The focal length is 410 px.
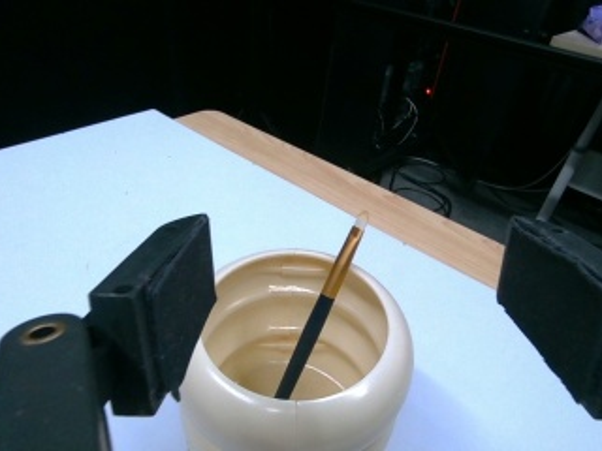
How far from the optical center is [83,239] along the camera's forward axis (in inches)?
13.83

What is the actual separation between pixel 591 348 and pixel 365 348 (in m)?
0.16

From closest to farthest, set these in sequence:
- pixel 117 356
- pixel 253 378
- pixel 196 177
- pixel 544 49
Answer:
pixel 117 356 → pixel 253 378 → pixel 196 177 → pixel 544 49

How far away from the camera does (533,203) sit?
1.78m

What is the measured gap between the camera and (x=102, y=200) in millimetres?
396

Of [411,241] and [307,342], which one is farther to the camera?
[411,241]

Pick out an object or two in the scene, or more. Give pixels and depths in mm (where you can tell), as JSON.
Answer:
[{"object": "cream ribbed pot", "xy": [300, 374]}, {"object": "thin brush", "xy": [322, 311], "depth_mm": 181}]

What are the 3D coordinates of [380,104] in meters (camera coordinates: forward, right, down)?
(1.719, 0.340, -0.515)

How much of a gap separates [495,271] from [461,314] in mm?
99

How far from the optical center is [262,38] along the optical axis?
1.39 meters

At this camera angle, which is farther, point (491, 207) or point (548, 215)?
point (491, 207)

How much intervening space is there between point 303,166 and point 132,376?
18.00 inches

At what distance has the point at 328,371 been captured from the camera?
248 millimetres

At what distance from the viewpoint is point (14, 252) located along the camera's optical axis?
33.4 cm

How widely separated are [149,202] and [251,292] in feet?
0.75

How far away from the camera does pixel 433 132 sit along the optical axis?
1.96 meters

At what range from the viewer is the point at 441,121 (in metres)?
1.89

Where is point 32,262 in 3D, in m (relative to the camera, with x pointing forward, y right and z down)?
(0.327, -0.208, 0.029)
